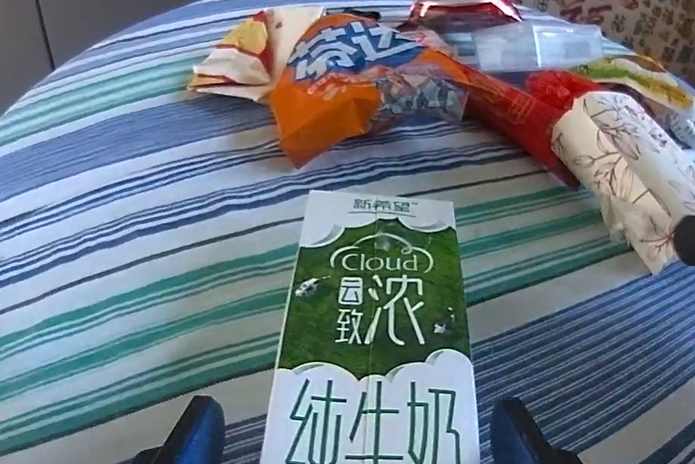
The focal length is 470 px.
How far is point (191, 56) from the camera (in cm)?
28.9
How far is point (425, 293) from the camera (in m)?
0.128
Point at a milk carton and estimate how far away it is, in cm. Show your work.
Pixel: (371, 411)
Opposite edges: (269, 399), (476, 416)
Size in the image = √((476 − 269)² + (416 − 399)²) = 208 px
Real size ≈ 5.1 cm
Depth = focal length × real size / size in the image = 470 × 5.1 / 208 = 11.5 cm
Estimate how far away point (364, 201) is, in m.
0.147
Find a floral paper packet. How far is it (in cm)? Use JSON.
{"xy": [636, 167], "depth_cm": 16.8}
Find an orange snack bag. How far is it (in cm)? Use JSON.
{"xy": [350, 86], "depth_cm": 18.9}
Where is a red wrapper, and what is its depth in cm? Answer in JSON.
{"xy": [519, 105], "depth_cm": 22.7}
